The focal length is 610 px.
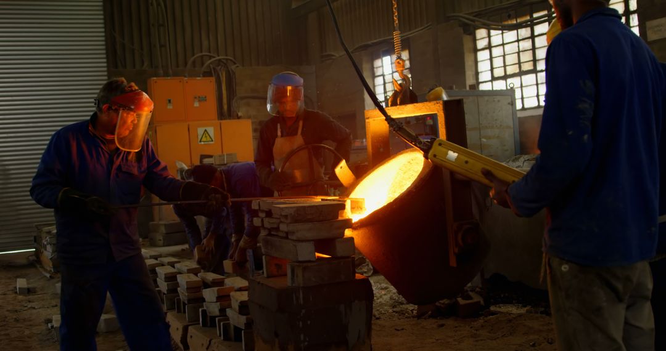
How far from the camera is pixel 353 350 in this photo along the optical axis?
327 centimetres

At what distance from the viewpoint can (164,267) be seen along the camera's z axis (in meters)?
5.20

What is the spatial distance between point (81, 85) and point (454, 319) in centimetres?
964

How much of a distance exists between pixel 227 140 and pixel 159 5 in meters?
4.89

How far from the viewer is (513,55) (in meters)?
10.6

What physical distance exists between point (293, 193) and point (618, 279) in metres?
3.10

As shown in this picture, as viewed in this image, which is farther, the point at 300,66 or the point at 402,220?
the point at 300,66

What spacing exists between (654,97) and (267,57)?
13.2 meters

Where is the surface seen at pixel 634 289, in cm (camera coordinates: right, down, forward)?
(104, 40, 211)

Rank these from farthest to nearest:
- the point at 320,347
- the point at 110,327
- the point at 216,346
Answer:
the point at 110,327
the point at 216,346
the point at 320,347

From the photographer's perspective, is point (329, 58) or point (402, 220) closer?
point (402, 220)

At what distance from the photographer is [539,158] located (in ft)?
6.59

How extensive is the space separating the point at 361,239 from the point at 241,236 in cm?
277

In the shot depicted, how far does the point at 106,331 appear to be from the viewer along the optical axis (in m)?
5.37

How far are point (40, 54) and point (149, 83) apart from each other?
261 centimetres

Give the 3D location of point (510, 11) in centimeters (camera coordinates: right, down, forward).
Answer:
(300, -278, 1035)

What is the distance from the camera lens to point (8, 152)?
11375 mm

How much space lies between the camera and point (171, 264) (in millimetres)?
5648

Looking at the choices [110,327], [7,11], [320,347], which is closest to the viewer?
[320,347]

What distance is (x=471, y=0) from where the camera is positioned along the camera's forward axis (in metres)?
10.9

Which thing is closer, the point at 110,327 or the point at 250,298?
the point at 250,298

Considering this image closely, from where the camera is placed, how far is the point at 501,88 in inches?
429

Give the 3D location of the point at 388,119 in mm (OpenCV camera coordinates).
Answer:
(316, -316, 3467)
